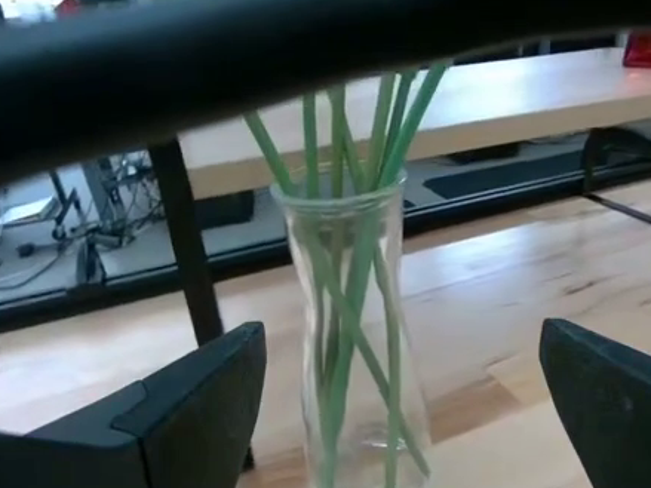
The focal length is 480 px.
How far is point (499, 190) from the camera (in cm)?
50.4
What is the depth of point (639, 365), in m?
0.079
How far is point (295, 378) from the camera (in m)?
0.292
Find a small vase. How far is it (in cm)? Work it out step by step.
Pixel: (362, 393)
Edges: (304, 357), (409, 346)
Apparent span = sqrt((409 - 304)^2 + (357 - 346)^2) = 106 px
Physical span ≈ 4.1 cm
Distance = focal length * physical span / apparent span = 480 * 4.1 / 106 = 18.6 cm
